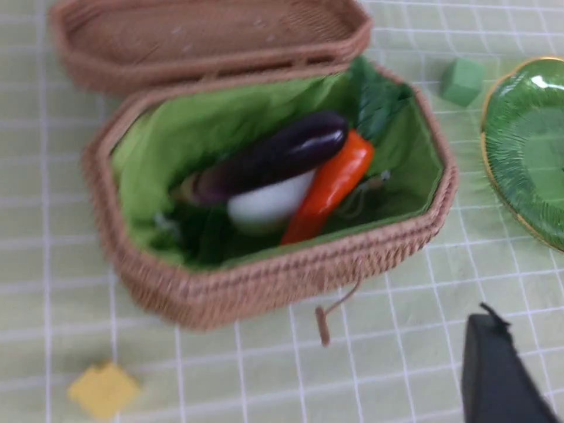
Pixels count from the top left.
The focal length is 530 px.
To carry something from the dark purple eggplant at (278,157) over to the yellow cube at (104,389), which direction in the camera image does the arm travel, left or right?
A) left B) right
A)
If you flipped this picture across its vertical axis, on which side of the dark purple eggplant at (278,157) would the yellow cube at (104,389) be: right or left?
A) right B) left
A)
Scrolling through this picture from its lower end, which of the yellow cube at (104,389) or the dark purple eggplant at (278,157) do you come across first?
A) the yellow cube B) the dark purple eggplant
A)
